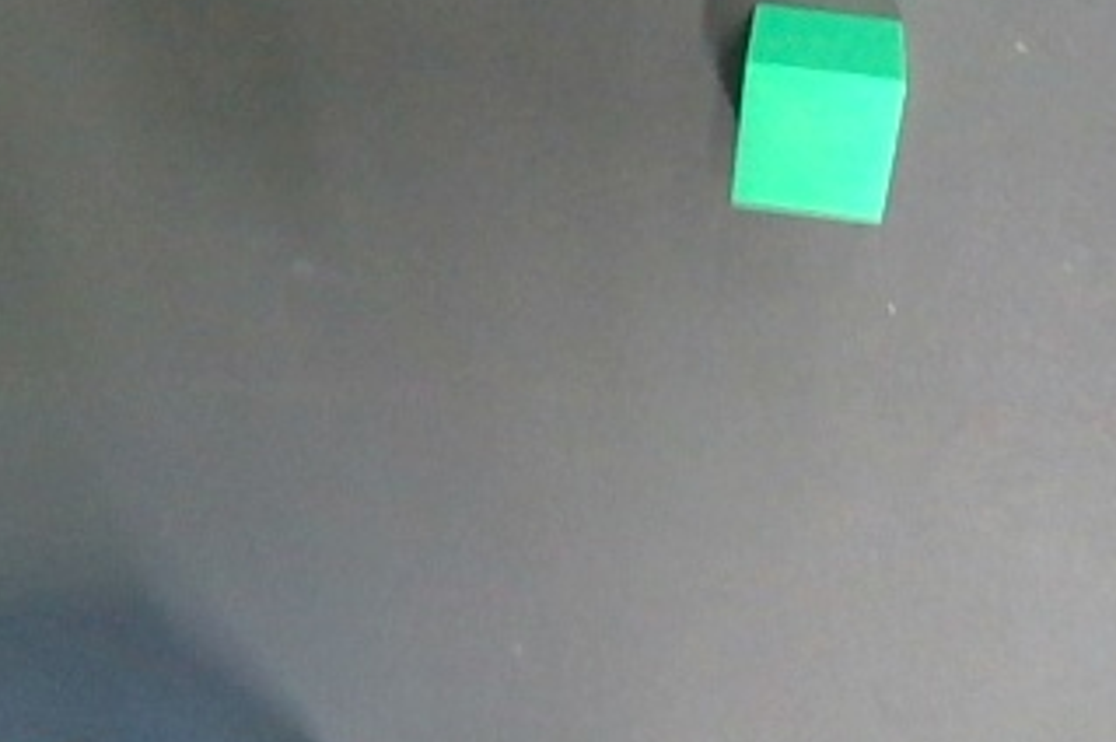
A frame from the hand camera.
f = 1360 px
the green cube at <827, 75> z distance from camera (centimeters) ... 29.3
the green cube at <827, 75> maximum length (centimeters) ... 4.8
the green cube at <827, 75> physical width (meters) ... 0.034
